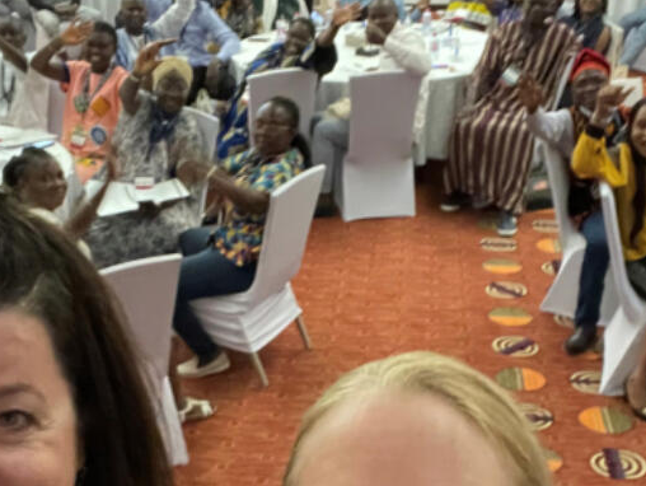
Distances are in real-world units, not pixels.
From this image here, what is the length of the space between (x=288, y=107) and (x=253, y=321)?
3.20 ft

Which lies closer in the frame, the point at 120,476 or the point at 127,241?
the point at 120,476

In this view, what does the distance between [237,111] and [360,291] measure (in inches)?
44.7

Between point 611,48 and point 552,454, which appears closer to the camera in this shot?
point 552,454

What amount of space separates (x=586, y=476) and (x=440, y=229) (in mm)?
2717

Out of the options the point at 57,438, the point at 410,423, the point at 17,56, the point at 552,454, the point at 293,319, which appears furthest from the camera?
the point at 17,56

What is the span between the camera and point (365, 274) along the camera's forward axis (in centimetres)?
569

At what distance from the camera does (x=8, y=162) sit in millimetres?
4337

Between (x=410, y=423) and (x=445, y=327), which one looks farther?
(x=445, y=327)

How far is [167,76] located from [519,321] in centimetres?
208

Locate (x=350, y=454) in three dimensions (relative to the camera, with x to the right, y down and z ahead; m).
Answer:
(0.02, 0.18, 0.85)

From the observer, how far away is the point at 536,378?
456cm

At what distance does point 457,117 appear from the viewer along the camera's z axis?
662 cm

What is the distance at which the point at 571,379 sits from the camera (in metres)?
4.56

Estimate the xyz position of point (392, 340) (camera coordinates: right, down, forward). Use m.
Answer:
(0.33, 0.47, 4.94)

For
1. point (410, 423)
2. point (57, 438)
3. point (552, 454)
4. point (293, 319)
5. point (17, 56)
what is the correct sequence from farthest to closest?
point (17, 56)
point (293, 319)
point (552, 454)
point (57, 438)
point (410, 423)

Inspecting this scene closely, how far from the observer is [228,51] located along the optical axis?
7.08m

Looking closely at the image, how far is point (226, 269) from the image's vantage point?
4427mm

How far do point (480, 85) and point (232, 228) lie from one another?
8.82 ft

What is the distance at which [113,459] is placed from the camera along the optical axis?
3.99 feet

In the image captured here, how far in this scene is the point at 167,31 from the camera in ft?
23.3

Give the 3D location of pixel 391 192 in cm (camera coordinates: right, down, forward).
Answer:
(42, -30, 651)

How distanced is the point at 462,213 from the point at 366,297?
1.50 meters
